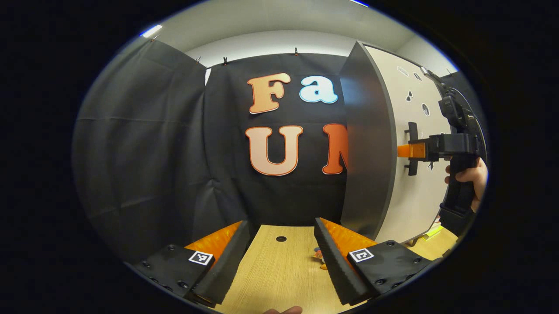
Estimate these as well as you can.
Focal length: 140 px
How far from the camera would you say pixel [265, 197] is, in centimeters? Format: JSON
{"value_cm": 81.6}
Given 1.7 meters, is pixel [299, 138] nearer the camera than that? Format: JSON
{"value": true}
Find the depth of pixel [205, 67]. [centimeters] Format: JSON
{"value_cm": 73.2}
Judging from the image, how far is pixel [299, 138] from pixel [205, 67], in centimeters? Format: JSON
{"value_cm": 94.5}
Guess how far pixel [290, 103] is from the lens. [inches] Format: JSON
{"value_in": 29.9}
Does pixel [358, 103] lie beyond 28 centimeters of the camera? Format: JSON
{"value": true}
